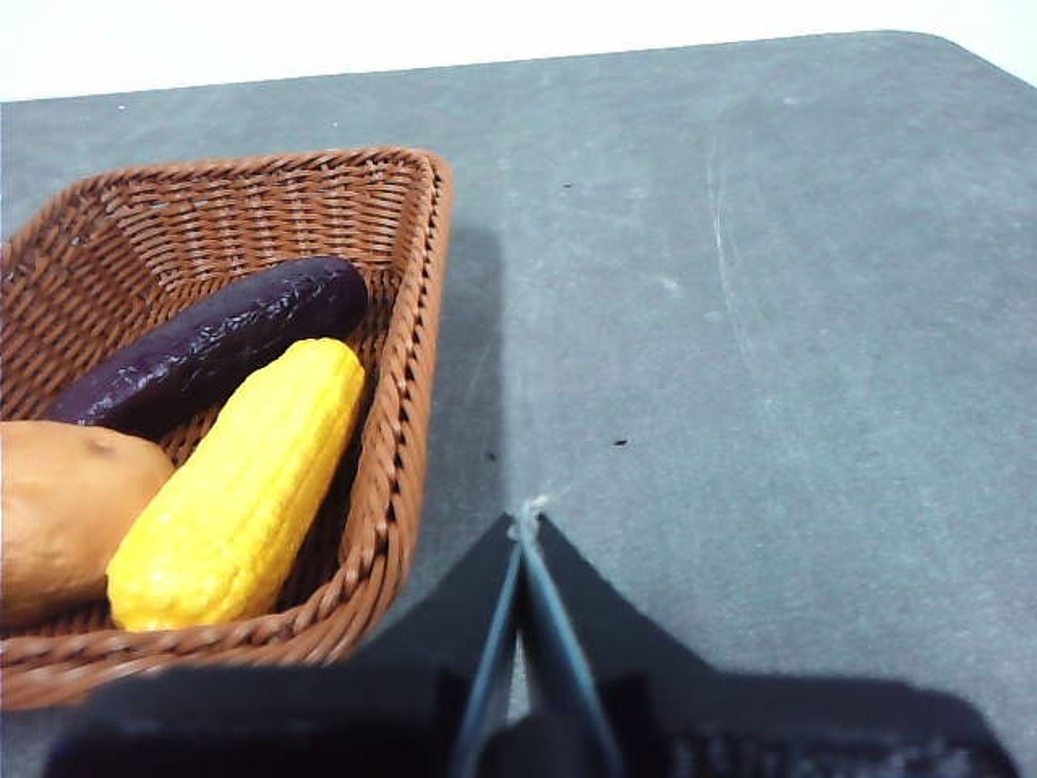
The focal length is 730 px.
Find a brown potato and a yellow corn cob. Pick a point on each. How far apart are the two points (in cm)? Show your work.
Brown potato: at (76, 482), depth ≈ 20.8 cm
Yellow corn cob: at (206, 555), depth ≈ 19.7 cm
Offset across the image ≈ 4.6 cm
Depth offset = 20.8 - 19.7 = 1.1 cm
Straight-line distance = √(offset across the image² + depth offset²) = √(4.6² + 1.1²) = 4.7 cm
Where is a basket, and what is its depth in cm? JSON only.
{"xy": [132, 243], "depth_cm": 37.3}
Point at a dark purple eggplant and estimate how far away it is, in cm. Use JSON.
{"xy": [192, 360], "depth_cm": 28.4}
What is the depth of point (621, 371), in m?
0.332
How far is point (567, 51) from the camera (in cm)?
68.5
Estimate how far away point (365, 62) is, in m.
0.681
